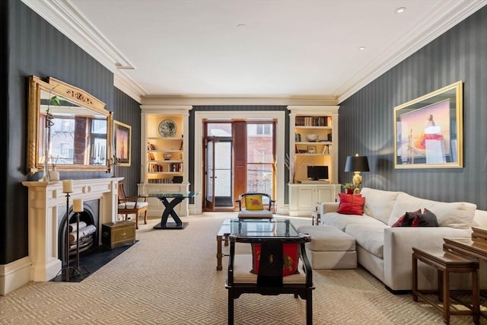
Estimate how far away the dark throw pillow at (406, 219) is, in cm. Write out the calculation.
Endpoints: (392, 223), (419, 222)
Actual span ~ 29.0 cm
Span in pixels = sqrt((419 - 392)**2 + (223 - 222)**2) = 27 px
Focal length ~ 280 px
Distance = focal length * actual span / span in pixels = 280 * 29.0 / 27 = 300.7 cm
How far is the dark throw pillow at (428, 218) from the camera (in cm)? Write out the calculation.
Endpoints: (418, 216), (436, 216)
Actual span ~ 19.0 cm
Span in pixels = 436 - 418 = 18 px
Distance = focal length * actual span / span in pixels = 280 * 19.0 / 18 = 295.6 cm
